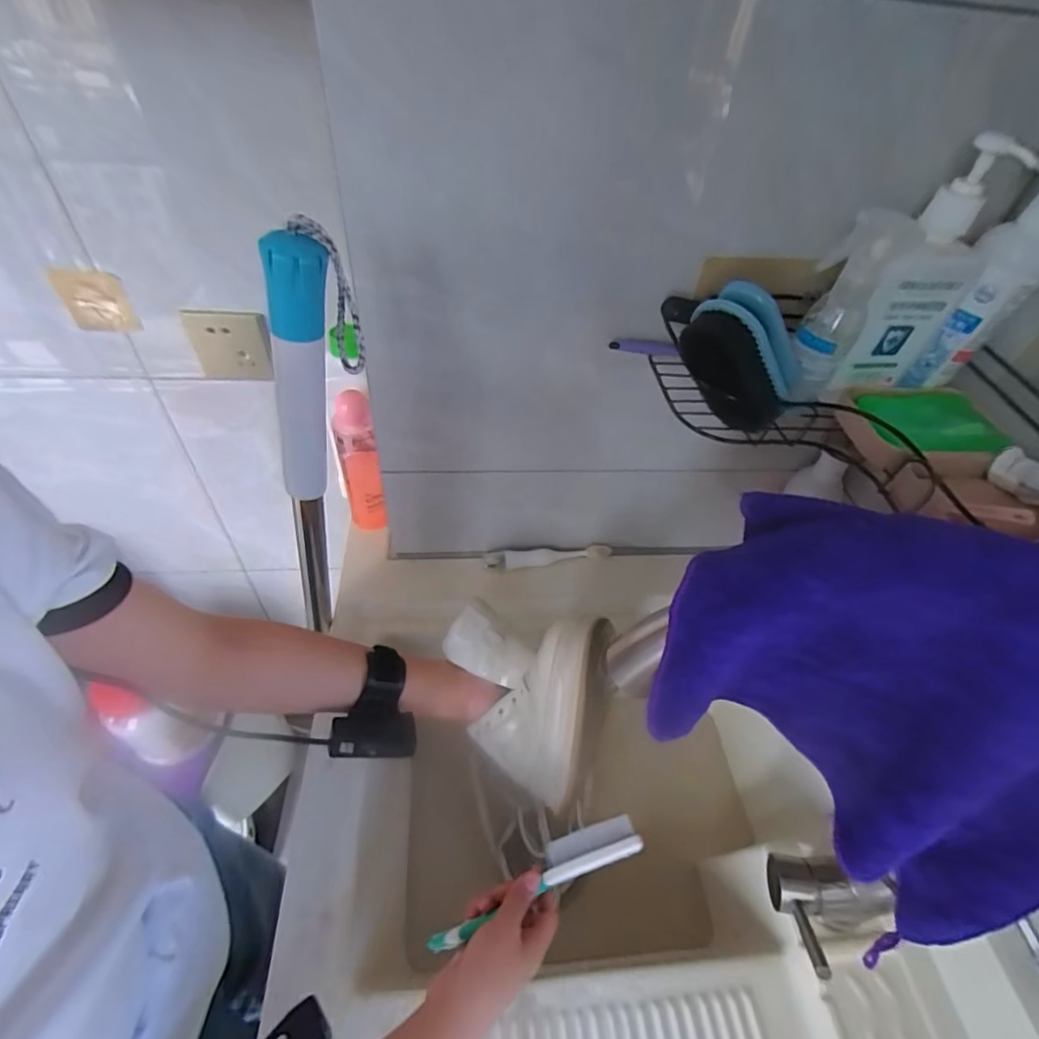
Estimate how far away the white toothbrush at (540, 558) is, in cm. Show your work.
Opposite edges: (483, 561), (611, 554)
True span across the line of sight ≈ 16.9 cm
Span in pixels = √((611 − 483)² + (561 − 554)²) = 128 px
Focal length ≈ 520 px
Depth = focal length × true span / span in pixels = 520 × 16.9 / 128 = 68.7 cm
